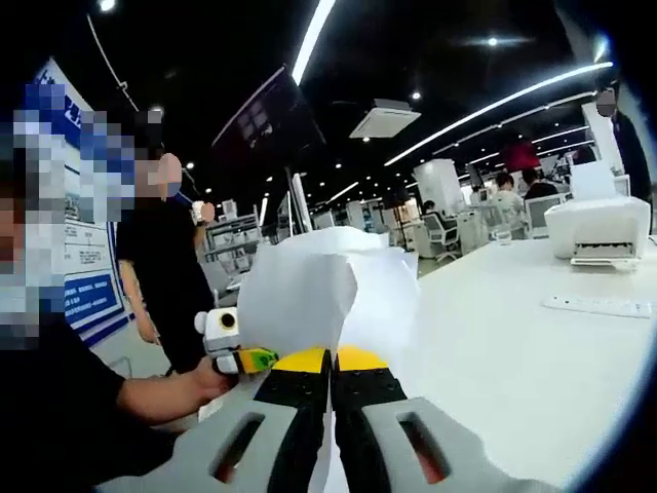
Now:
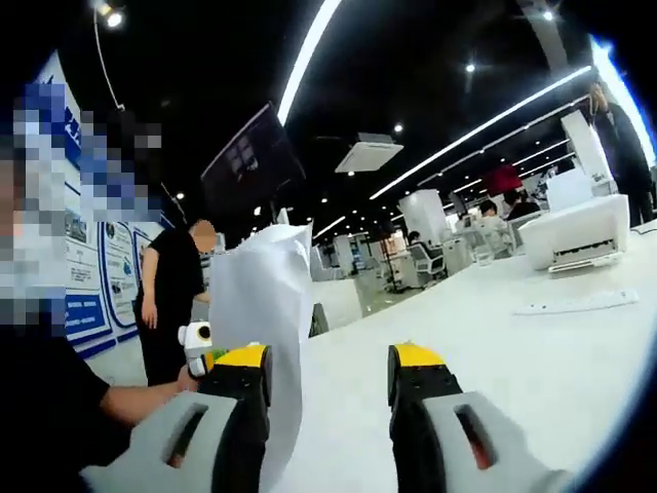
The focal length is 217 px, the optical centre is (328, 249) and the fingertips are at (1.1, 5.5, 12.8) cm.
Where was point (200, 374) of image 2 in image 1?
[232, 372]
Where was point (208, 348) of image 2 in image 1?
[235, 339]
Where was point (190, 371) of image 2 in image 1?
[216, 366]
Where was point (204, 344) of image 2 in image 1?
[229, 334]
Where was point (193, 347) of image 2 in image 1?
[215, 338]
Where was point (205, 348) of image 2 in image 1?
[231, 339]
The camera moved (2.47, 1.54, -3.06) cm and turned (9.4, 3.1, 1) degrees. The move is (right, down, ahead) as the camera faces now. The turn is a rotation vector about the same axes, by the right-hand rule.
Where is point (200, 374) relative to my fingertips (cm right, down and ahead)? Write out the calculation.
In image 1: (232, 372)
Lens distortion: too large to triangulate
Estimated depth ≈ 20.4 cm
Right of the camera ≈ -16.1 cm
Down from the camera ≈ 15.7 cm
Offset = (right, down, depth) - fingertips = (-16.1, 15.7, 20.4) - (1.1, 5.5, 12.8) = (-17.2, 10.2, 7.6) cm
Is that point where the fingertips would close? no
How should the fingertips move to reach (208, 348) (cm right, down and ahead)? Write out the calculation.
In image 1: (235, 339)
Lens distortion: too large to triangulate
Estimated depth ≈ 26.0 cm
Right of the camera ≈ -17.7 cm
Down from the camera ≈ 14.6 cm
Offset = (right, down, depth) - fingertips = (-17.7, 14.6, 26.0) - (1.1, 5.5, 12.8) = (-18.8, 9.1, 13.2) cm
Is that point where the fingertips would close? no
